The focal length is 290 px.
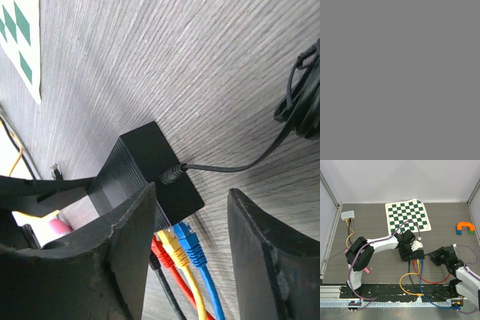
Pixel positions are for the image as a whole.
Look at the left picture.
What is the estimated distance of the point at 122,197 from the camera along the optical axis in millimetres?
228

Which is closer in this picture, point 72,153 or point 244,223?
point 244,223

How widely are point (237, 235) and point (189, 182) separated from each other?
0.287 ft

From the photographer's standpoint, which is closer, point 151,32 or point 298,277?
point 298,277

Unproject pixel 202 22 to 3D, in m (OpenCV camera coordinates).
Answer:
(0.019, -0.063, 0.130)

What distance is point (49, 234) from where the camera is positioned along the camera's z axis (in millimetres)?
631

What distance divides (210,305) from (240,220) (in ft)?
0.584

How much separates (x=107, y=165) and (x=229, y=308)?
5.70 inches

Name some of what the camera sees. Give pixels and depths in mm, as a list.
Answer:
- blue plug (190, 243): 189 mm

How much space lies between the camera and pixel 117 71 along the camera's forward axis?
0.211 metres

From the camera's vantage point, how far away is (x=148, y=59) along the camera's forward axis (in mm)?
175

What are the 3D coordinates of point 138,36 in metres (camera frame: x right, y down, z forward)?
(-0.012, -0.074, 0.174)

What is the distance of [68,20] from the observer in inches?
9.56

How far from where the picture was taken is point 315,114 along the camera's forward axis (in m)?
0.093

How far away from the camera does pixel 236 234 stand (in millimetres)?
106

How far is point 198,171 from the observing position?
0.179 m

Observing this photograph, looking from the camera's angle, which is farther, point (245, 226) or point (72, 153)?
point (72, 153)

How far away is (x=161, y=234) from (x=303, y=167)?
132 mm
